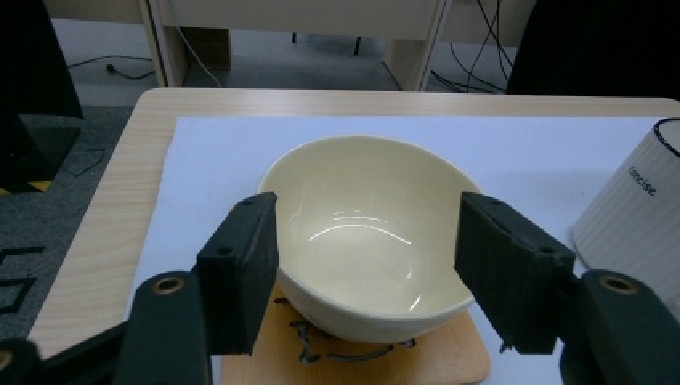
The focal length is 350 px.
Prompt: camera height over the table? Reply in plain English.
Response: The camera is 20.6 cm above the table.

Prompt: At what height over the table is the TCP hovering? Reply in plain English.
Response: The fingertips are 12.5 cm off the table.

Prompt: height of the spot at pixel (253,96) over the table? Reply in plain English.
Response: Relative to the table, the height of the spot at pixel (253,96) is 0.0 cm.

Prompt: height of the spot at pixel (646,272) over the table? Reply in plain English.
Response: Measured up from the table, the spot at pixel (646,272) is at 4.9 cm.

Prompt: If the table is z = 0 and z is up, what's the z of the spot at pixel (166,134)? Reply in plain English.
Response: The spot at pixel (166,134) is 0.0 cm above the table.

